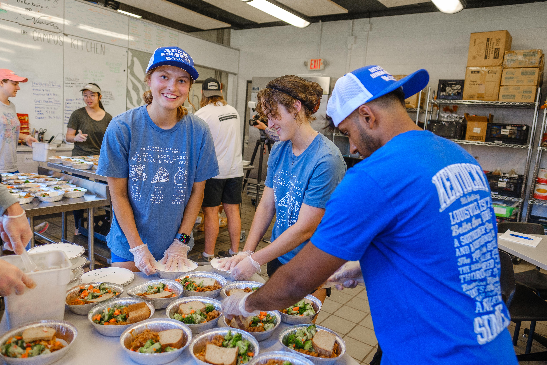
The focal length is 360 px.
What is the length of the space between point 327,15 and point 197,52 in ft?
8.00

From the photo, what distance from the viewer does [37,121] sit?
469 cm

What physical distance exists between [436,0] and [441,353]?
429 cm

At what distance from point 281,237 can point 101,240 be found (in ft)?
9.24

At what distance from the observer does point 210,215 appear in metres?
3.47

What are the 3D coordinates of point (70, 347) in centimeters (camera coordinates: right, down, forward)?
(-58, 47, 101)

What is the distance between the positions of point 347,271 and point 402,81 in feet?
2.39

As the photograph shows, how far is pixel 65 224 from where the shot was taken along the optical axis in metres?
3.57

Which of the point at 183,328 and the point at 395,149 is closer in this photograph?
the point at 395,149

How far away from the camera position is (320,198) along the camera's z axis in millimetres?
1477

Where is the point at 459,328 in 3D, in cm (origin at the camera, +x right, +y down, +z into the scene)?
(39, 30, 74)

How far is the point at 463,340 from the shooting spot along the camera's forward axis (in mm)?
734

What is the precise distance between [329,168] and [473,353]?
0.88 m

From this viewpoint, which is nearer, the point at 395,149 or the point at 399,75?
the point at 395,149

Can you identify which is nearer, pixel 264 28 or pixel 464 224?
pixel 464 224

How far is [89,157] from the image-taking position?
3.91m

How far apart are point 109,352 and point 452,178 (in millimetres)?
1025

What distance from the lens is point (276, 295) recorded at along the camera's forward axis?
0.92m

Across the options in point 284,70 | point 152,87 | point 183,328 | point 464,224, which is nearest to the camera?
point 464,224

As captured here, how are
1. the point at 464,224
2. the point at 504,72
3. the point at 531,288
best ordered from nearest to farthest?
the point at 464,224 < the point at 531,288 < the point at 504,72

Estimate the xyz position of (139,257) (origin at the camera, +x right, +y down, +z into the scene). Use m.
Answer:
(-0.59, 0.33, 1.56)

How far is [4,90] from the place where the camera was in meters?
3.38

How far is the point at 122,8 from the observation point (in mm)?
6363
